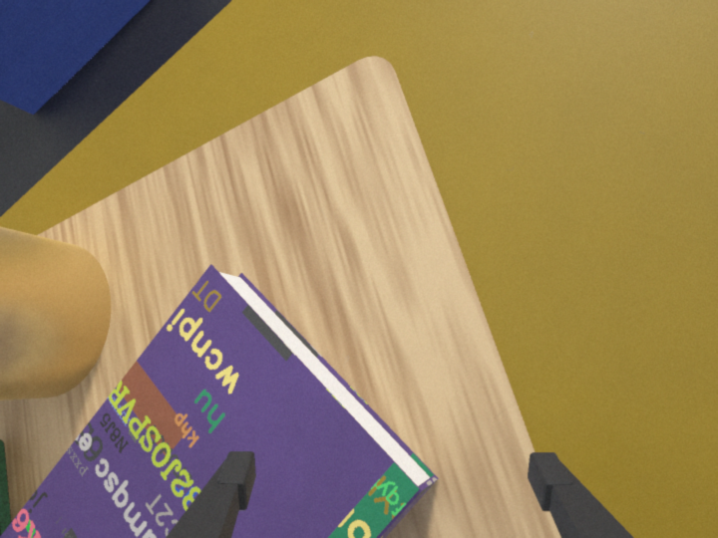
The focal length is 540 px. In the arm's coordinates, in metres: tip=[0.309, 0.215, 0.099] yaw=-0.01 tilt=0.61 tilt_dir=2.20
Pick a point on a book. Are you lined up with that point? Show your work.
Book: pixel (216, 407)
Going straight down, the gripper lands at: (434, 443)
Gap right in the picture ≈ -0.087 m
Gap up in the picture ≈ 0.012 m
Picture right, in the arm's axes = (cos(yaw), sin(yaw)) = (cos(-0.01), sin(-0.01)) = (1.000, -0.010)
Picture up, in the arm's axes = (-sin(yaw), cos(yaw)) = (0.010, 1.000)
Move = gap right × picture right + gap up × picture up = -0.087 × (1.000, -0.010) + 0.012 × (0.010, 1.000) = (-0.087, 0.013) m
Goal = tip + move = (0.309, 0.215) + (-0.087, 0.013) = (0.222, 0.228) m
Distance to move = √((-0.087)² + 0.013²) = 0.088 m
Lined up (within 0.02 m)? 0.088 ≥ 0.02, so no
